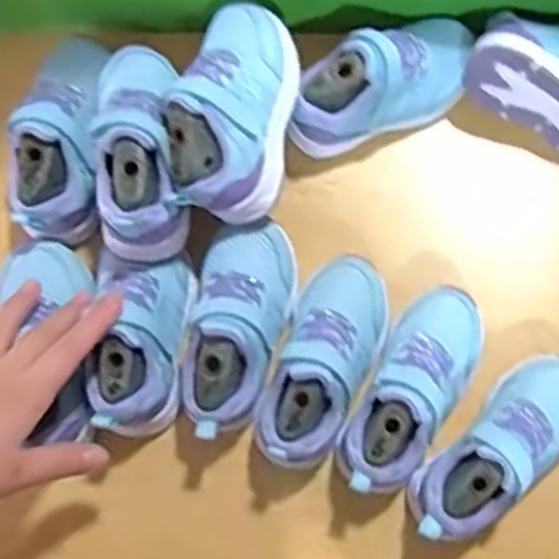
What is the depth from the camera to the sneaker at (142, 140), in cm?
56.3
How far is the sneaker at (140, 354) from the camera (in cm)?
57.0
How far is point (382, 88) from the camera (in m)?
0.583
